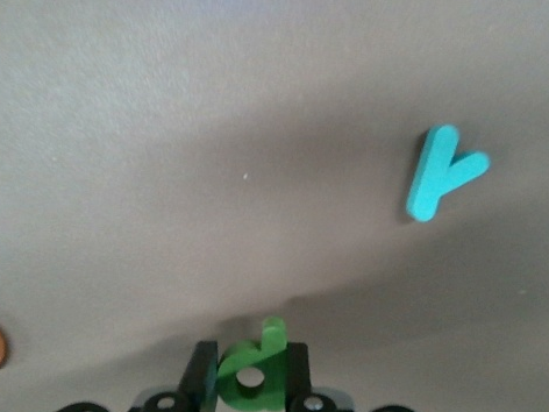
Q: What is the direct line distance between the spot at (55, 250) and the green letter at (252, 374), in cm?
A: 9.0 cm.
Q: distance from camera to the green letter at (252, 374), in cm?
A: 17.5 cm.
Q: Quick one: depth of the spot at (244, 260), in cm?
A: 17.4 cm.
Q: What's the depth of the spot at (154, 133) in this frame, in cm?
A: 16.4 cm.
